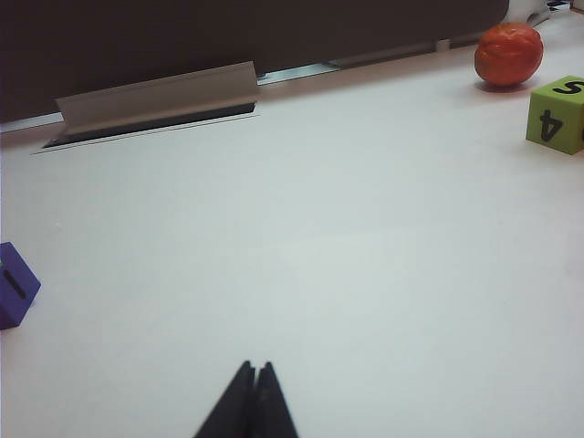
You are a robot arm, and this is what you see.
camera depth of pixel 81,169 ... 23.3 inches
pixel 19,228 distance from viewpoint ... 18.8 inches
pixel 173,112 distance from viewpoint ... 28.7 inches
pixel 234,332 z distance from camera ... 11.3 inches
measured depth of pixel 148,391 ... 10.3 inches
